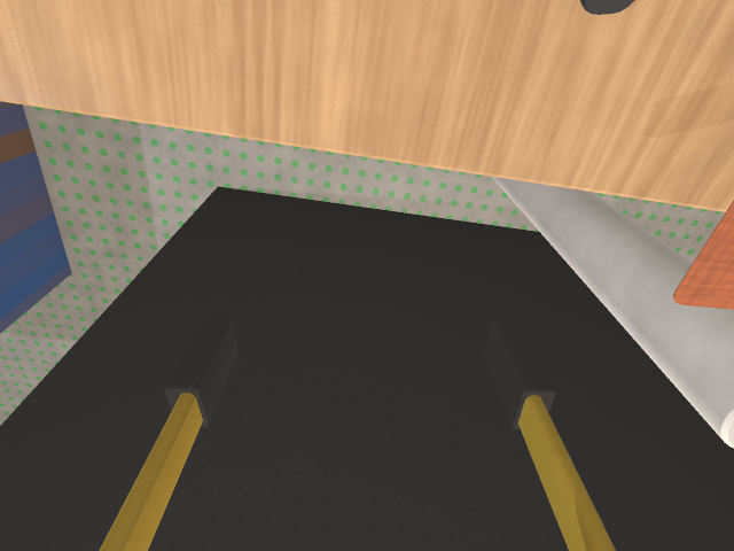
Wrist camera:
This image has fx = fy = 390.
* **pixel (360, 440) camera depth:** 17.4 inches
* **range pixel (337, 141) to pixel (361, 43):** 1.7 inches
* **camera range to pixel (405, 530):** 14.5 inches
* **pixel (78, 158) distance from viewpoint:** 37.4 inches
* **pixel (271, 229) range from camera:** 33.1 inches
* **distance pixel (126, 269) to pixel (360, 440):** 38.6 inches
